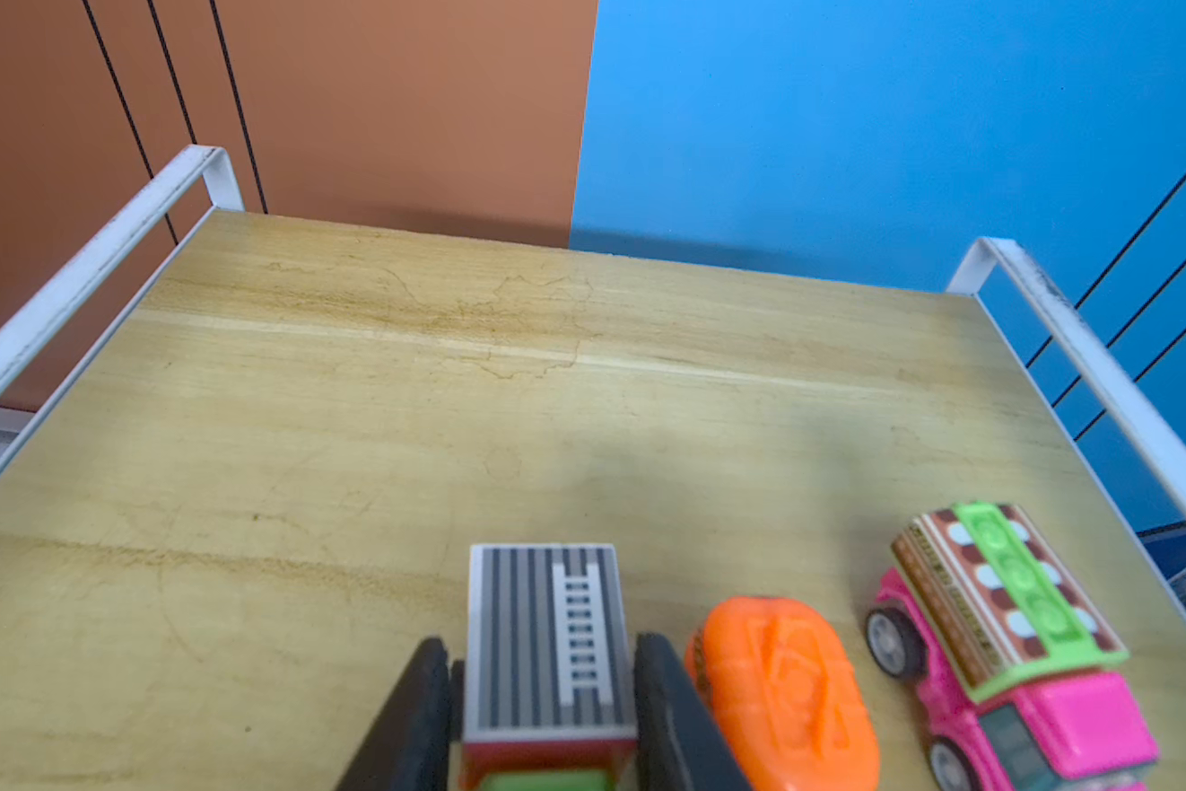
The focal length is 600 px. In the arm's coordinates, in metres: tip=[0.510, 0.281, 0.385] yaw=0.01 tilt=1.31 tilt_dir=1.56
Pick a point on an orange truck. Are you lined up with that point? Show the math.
Orange truck: at (786, 714)
Going straight down, the gripper lands at: (547, 669)
Gap right in the picture ≈ 0.036 m
Gap up in the picture ≈ -0.005 m
Picture right, in the arm's axes = (cos(yaw), sin(yaw)) = (cos(0.01), sin(0.01)) = (1.000, 0.010)
Picture up, in the arm's axes = (-sin(yaw), cos(yaw)) = (-0.010, 1.000)
Move = gap right · picture right + gap up · picture up = 0.036 · (1.000, 0.010) + (-0.005) · (-0.010, 1.000) = (0.036, -0.005) m
New position = tip + move = (0.510, 0.281) + (0.036, -0.005) = (0.546, 0.276) m
Distance to move = √(0.036² + (-0.005)²) = 0.036 m
Lined up (within 0.02 m)? 0.036 ≥ 0.02, so no
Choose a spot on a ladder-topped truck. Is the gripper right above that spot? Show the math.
Ladder-topped truck: at (546, 599)
Going straight down, the gripper lands at: (547, 669)
Gap right in the picture ≈ 0.000 m
Gap up in the picture ≈ 0.008 m
Picture right, in the arm's axes = (cos(yaw), sin(yaw)) = (cos(0.01), sin(0.01)) = (1.000, 0.010)
Picture up, in the arm's axes = (-sin(yaw), cos(yaw)) = (-0.010, 1.000)
Move = gap right · picture right + gap up · picture up = 0.000 · (1.000, 0.010) + 0.008 · (-0.010, 1.000) = (0.000, 0.008) m
New position = tip + move = (0.510, 0.281) + (0.000, 0.008) = (0.510, 0.289) m
Distance to move = √(0.000² + 0.008²) = 0.008 m
Lined up (within 0.02 m)? 0.008 < 0.02, so yes
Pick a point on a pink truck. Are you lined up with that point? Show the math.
Pink truck: at (1015, 675)
Going straight down, the gripper lands at: (547, 669)
Gap right in the picture ≈ 0.082 m
Gap up in the picture ≈ 0.003 m
Picture right, in the arm's axes = (cos(yaw), sin(yaw)) = (cos(0.01), sin(0.01)) = (1.000, 0.010)
Picture up, in the arm's axes = (-sin(yaw), cos(yaw)) = (-0.010, 1.000)
Move = gap right · picture right + gap up · picture up = 0.082 · (1.000, 0.010) + 0.003 · (-0.010, 1.000) = (0.082, 0.004) m
New position = tip + move = (0.510, 0.281) + (0.082, 0.004) = (0.592, 0.285) m
Distance to move = √(0.082² + 0.004²) = 0.082 m
Lined up (within 0.02 m)? 0.082 ≥ 0.02, so no
